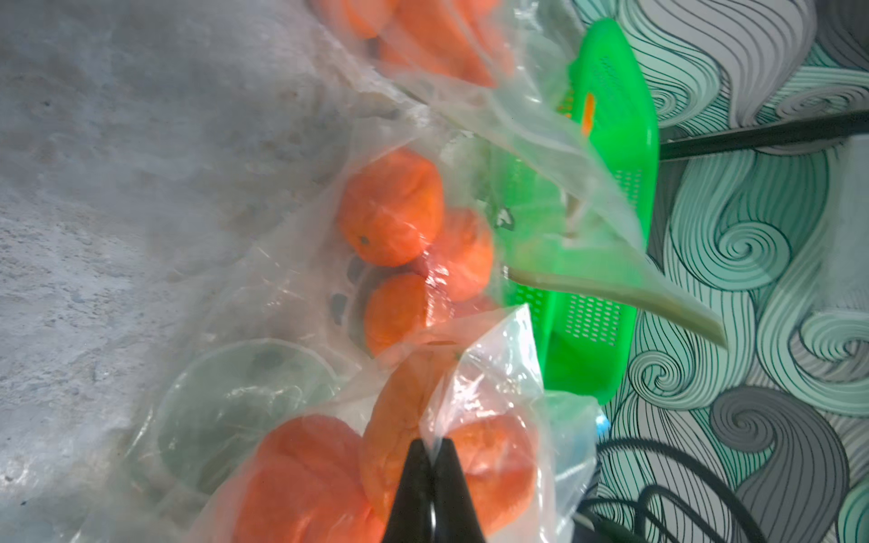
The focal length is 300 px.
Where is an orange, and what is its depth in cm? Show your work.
Position in the image: (390, 210)
Edge pixels: (349, 243), (439, 175)
Span in the image = sqrt((439 - 349)^2 + (243 - 175)^2) = 113 px
True span: about 7.4 cm
Distance = focal length * true span / span in the image = 300 * 7.4 / 113 = 19.6 cm
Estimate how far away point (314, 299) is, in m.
0.222
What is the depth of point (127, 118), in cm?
15.1
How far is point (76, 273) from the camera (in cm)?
14.5
